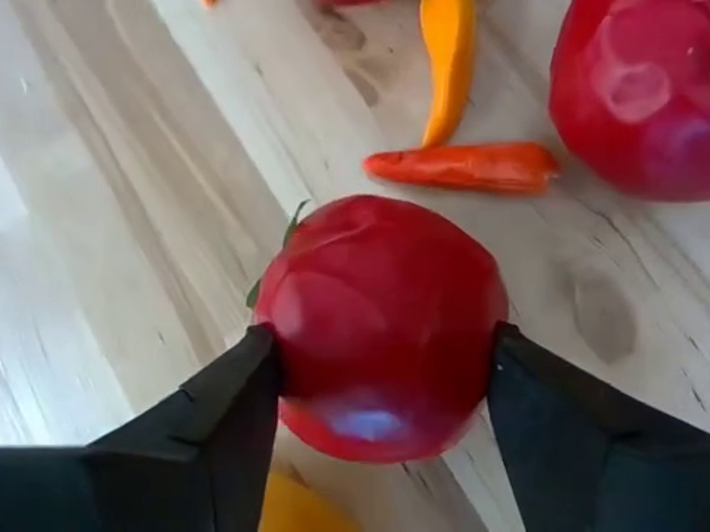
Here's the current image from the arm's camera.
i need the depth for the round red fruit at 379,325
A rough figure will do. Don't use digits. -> four inches
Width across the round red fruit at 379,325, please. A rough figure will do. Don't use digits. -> two inches
